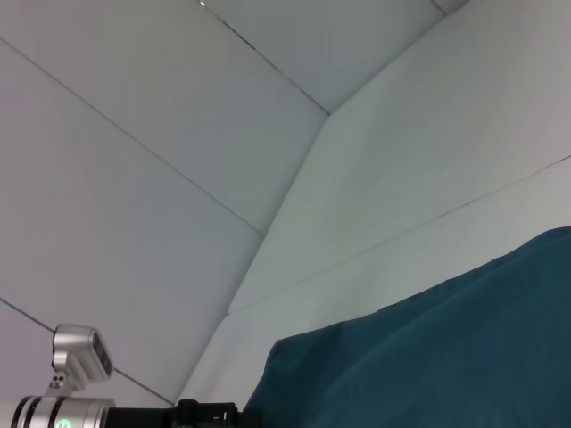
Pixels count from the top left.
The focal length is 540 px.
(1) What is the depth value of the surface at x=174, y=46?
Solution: approximately 114.0 cm
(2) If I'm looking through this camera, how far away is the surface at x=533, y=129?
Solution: approximately 54.5 cm
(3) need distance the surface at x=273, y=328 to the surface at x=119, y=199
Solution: approximately 41.8 cm
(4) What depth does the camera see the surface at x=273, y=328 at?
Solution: approximately 78.5 cm
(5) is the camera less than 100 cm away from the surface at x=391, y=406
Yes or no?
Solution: yes
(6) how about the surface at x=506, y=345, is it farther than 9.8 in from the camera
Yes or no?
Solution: yes
